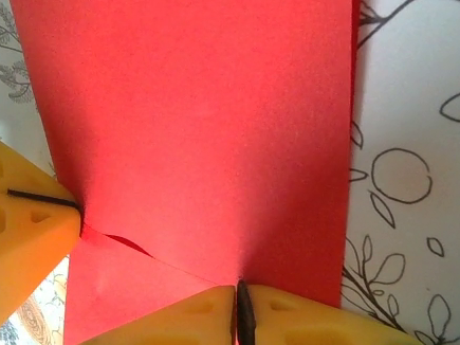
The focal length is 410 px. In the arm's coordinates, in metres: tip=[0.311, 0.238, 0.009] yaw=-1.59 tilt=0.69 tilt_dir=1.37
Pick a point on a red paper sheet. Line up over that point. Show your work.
Red paper sheet: at (185, 19)
Spot straight below the gripper: (245, 302)
Offset right in the image ≈ -0.011 m
Offset up in the image ≈ 0.062 m
Image right, in the arm's axes = (cos(yaw), sin(yaw)) = (cos(-1.59), sin(-1.59)) = (-0.019, -1.000)
Image up, in the arm's axes = (-sin(yaw), cos(yaw)) = (1.000, -0.019)
Move = offset right × image right + offset up × image up = -0.011 × (-0.019, -1.000) + 0.062 × (1.000, -0.019) = (0.062, 0.010) m
Target = tip + move = (0.311, 0.238) + (0.062, 0.010) = (0.373, 0.248) m
Distance to move = √(0.062² + 0.010²) = 0.063 m
Lined up already (within 0.02 m)? 0.063 ≥ 0.02, so no
